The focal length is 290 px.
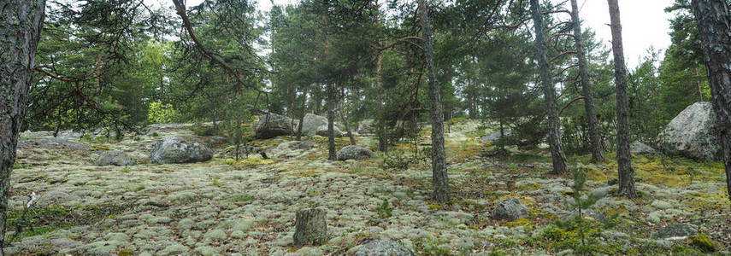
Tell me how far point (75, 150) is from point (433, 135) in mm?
18972

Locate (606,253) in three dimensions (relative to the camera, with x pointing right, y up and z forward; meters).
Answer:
(3.29, -1.71, 3.99)

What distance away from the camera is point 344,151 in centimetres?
1589

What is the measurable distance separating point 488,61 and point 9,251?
16930mm

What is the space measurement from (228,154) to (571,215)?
18.6m

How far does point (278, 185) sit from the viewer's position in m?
9.95

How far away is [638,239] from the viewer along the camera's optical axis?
445 cm

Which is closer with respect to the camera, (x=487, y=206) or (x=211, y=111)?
(x=487, y=206)

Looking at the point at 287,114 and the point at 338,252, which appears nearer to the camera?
the point at 338,252

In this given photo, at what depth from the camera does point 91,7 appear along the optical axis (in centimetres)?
537

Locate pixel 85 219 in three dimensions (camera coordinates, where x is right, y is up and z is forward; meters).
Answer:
(-6.01, -1.98, 6.29)

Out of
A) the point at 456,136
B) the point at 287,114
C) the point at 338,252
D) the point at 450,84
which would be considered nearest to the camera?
the point at 338,252

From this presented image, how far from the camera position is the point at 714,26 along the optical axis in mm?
3105

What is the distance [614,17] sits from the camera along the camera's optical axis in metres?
6.86

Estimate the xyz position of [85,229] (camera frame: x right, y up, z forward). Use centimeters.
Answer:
(-542, -198, 566)

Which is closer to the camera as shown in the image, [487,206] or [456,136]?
[487,206]

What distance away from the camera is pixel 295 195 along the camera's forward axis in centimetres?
868

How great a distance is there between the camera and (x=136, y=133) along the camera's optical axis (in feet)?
19.9

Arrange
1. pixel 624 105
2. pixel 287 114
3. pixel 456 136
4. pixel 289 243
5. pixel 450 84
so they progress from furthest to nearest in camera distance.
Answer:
pixel 287 114, pixel 456 136, pixel 450 84, pixel 624 105, pixel 289 243

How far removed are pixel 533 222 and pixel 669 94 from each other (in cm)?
2585

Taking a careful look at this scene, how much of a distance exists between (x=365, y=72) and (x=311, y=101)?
16.1 metres

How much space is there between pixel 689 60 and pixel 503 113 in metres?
6.61

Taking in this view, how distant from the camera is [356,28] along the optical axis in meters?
9.18
